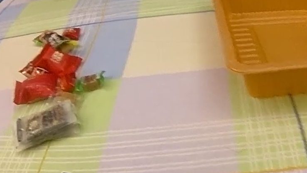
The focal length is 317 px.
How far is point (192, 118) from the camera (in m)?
0.362
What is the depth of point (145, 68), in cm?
44.2
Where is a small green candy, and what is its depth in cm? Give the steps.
Position in the image: (91, 82)
Endpoints: (74, 87), (104, 79)
Span in the image = √((104 - 74)² + (87 - 79)²) = 31 px
Actual span ≈ 4.3 cm
Distance = focal length × actual span / span in the image = 317 × 4.3 / 31 = 44.0 cm
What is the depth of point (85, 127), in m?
0.369
